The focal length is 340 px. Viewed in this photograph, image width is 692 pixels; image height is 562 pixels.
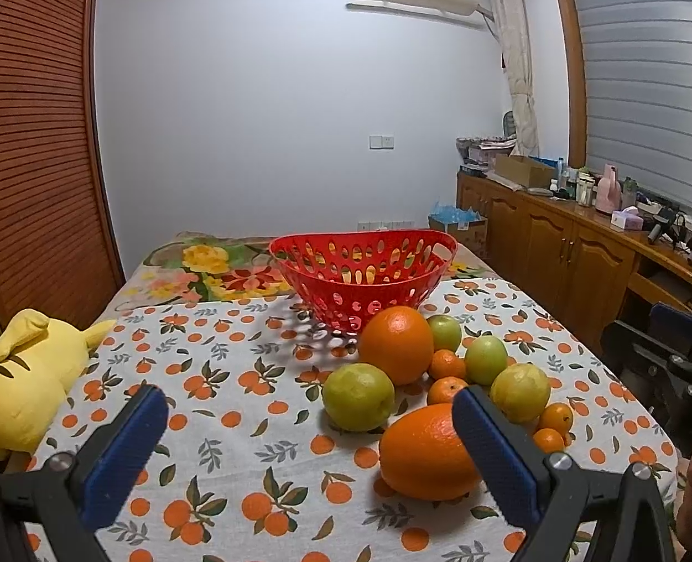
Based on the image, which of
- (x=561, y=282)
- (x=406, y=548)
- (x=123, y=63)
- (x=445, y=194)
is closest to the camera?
(x=406, y=548)

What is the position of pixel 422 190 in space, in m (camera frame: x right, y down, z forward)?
(0.571, -0.661, 2.392)

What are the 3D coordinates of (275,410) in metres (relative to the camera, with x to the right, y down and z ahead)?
(-0.068, 0.129, 0.315)

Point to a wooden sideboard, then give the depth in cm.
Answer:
(591, 249), 121.2 cm

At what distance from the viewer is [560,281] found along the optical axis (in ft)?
4.69

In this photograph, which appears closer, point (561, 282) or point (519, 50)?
point (561, 282)

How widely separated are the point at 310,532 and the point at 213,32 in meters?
2.44

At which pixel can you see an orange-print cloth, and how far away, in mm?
(230,475), 239 mm

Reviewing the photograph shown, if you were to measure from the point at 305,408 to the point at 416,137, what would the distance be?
2277mm

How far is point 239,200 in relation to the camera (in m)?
2.18

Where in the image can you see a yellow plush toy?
(25, 381)

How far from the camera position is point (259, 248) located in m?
1.46

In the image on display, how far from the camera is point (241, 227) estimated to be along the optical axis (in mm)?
2265

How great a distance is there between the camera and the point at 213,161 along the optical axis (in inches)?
79.81

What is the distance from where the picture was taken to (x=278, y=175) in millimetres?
2163

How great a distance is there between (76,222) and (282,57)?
5.363 ft

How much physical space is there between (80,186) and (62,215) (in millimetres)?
172

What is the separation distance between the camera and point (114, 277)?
1183mm

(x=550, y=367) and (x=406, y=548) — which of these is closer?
(x=406, y=548)

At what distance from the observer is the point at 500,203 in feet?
6.17

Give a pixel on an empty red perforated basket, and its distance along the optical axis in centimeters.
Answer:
[361, 271], 55.1 centimeters
